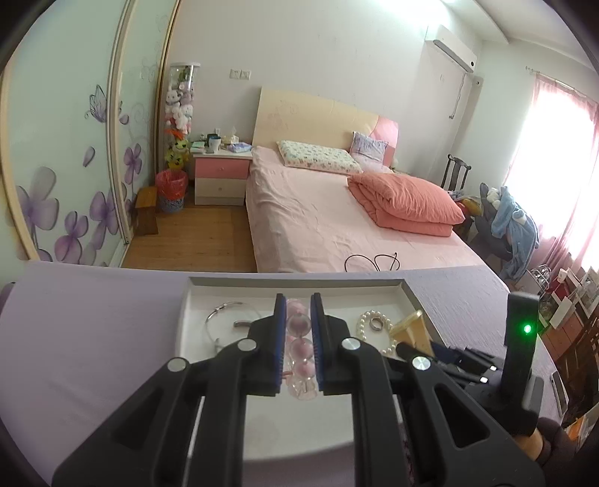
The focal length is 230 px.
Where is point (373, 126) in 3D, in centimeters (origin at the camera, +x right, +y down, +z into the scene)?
(77.0, -119.7, 204.1)

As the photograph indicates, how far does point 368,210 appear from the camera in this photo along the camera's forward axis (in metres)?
1.349

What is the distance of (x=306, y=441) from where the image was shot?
16.3 cm

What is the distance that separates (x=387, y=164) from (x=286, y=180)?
140.1 cm

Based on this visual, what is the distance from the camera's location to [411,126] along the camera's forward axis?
2186 millimetres

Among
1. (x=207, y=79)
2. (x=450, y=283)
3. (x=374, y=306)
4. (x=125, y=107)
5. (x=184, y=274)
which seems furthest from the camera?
(x=207, y=79)

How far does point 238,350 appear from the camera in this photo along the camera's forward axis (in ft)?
0.231

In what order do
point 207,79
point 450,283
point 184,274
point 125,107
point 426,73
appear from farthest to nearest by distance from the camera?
1. point 426,73
2. point 207,79
3. point 125,107
4. point 450,283
5. point 184,274

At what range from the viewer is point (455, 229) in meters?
2.255

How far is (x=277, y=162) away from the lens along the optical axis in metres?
1.683

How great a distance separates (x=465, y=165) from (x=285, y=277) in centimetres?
286.1

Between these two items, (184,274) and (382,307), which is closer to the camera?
(184,274)

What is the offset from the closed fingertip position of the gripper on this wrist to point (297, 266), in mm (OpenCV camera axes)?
(-5, 48, 718)

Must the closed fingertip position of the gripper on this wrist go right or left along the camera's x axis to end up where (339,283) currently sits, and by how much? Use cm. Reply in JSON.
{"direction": "right", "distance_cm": 5.9}

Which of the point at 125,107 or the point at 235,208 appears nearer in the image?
the point at 125,107

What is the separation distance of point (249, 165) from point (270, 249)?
0.970 meters

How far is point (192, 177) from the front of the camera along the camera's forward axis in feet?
5.791

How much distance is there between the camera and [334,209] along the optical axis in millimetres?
1268

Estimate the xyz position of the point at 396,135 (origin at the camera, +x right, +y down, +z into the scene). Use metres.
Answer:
(1.072, -1.190, 2.145)

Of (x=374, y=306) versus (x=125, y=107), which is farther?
(x=125, y=107)

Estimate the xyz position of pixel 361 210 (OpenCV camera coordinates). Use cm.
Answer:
(38.1, -20.6, 135.5)

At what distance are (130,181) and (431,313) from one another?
5.651 ft

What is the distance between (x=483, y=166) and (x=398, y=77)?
1.465 metres

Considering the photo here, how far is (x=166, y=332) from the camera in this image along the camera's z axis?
8.79 inches

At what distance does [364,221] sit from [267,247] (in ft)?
1.834

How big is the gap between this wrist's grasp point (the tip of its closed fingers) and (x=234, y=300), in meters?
0.173

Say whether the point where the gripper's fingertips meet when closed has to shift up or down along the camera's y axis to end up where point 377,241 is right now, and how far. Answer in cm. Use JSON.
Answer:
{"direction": "up", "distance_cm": 4.9}
